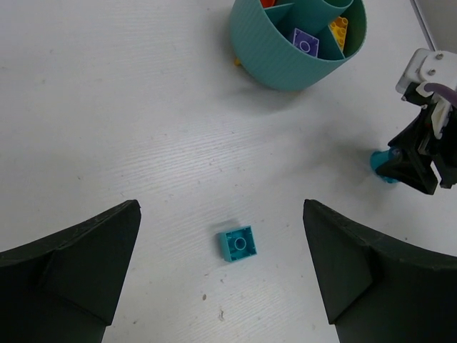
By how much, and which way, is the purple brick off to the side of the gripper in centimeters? For the purple brick: 8.6 cm right.
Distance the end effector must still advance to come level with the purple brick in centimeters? Approximately 22.1 cm.
